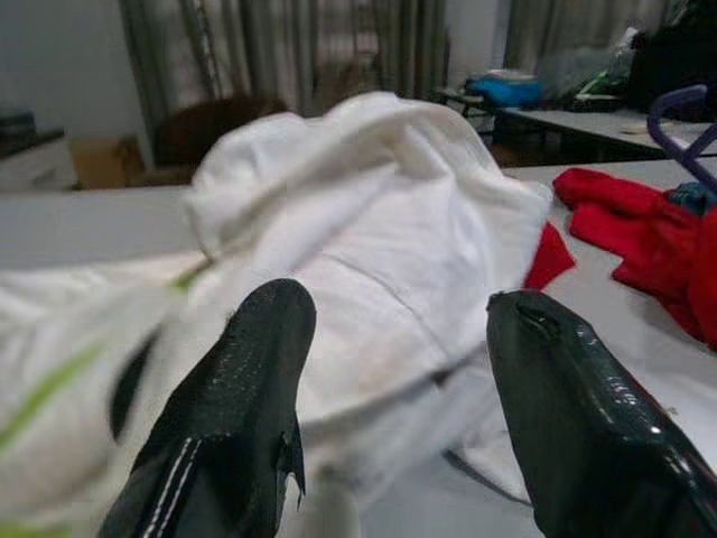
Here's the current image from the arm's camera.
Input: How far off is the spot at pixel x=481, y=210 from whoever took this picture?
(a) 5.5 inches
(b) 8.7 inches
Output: b
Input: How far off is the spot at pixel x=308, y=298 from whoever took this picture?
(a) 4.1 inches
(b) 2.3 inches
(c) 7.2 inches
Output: a
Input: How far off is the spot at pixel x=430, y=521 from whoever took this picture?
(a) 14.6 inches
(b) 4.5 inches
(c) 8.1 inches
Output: c
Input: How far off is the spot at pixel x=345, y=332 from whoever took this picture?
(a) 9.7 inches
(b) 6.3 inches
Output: b
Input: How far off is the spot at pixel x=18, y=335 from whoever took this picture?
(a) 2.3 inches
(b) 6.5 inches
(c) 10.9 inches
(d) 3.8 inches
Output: c
